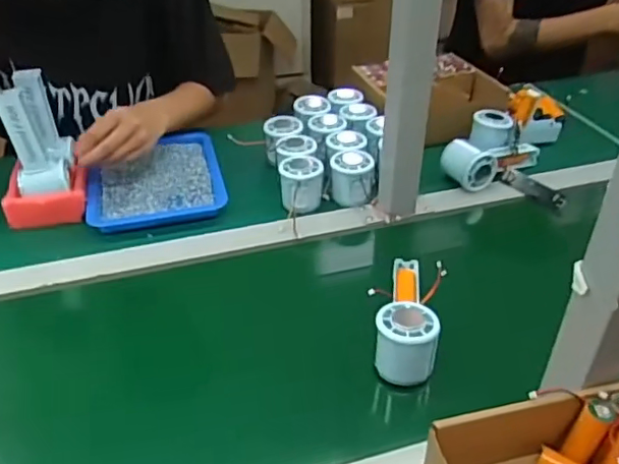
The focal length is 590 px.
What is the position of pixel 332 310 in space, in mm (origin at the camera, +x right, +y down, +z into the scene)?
(39, 134, 997)

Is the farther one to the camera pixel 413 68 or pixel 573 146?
pixel 573 146

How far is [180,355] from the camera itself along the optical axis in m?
1.070

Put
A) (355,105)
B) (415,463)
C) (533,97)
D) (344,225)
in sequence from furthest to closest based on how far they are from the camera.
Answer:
(355,105) > (533,97) > (344,225) > (415,463)

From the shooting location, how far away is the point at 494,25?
121.2cm

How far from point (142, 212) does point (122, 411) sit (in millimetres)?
463

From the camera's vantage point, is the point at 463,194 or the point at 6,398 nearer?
the point at 463,194

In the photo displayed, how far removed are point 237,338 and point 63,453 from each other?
36.5 centimetres

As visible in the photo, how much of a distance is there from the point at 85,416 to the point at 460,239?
0.720m

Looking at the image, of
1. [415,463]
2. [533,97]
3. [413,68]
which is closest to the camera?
[415,463]

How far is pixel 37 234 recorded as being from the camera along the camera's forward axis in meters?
0.759

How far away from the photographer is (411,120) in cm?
68.5

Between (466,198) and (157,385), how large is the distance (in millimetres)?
642

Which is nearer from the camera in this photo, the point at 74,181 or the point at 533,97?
the point at 74,181

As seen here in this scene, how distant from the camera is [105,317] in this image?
1.057 m

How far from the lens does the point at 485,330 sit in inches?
33.34

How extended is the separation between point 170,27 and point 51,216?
14.60 inches

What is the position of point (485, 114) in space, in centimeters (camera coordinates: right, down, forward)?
(26.4, -17.7, 88.4)

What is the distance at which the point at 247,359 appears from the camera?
105.2 cm

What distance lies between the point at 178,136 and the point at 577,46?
2.623 ft

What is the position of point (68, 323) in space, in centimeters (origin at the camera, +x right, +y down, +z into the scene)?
(-42.8, 16.2, 104.7)

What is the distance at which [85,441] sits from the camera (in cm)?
104.2

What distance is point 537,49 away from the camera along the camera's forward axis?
1178mm
